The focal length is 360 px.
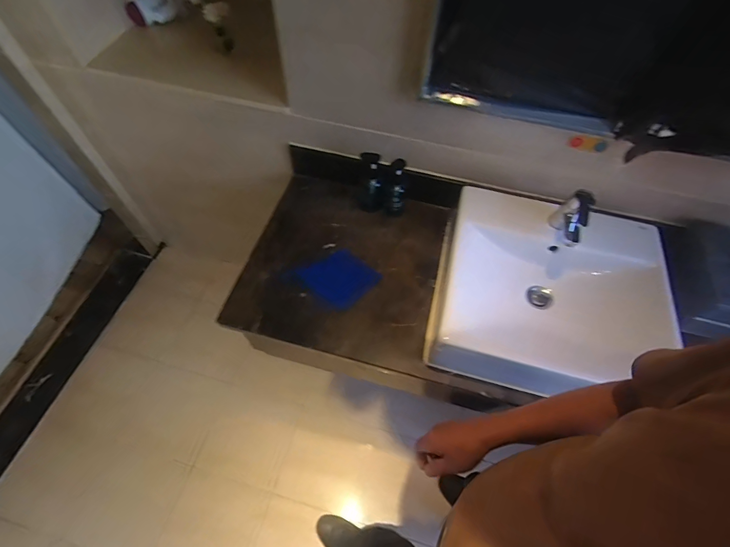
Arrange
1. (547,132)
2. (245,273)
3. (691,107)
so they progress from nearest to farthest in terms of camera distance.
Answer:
1. (691,107)
2. (547,132)
3. (245,273)

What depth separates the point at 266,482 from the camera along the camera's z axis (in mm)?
1234

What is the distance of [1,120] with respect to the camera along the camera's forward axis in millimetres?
1113

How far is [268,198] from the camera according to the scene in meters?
1.29

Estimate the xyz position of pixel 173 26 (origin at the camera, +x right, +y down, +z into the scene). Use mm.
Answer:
(-590, -760, 1118)

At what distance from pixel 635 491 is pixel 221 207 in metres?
1.41

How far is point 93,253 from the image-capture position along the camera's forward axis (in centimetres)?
159.8

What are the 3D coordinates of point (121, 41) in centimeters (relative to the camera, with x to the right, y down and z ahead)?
(-72.6, -69.2, 108.6)

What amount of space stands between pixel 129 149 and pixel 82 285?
74.1cm

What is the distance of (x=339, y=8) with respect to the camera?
0.68m

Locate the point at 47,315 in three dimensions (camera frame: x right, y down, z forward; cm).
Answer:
(-133.7, 17.8, 153.5)

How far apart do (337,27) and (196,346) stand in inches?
50.51

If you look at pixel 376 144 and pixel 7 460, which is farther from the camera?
pixel 7 460

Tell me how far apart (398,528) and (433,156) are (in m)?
1.17

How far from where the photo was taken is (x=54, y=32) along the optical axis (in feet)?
3.10

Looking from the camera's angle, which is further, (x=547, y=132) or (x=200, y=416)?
(x=200, y=416)

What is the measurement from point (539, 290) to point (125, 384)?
5.005 ft

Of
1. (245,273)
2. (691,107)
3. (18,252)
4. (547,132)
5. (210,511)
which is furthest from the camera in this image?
(18,252)

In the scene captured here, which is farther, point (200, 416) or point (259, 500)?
point (200, 416)

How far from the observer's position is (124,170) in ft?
4.49

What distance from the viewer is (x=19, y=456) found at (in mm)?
1246

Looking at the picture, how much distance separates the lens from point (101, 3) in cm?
100.8

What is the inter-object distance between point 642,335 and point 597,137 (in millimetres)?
440
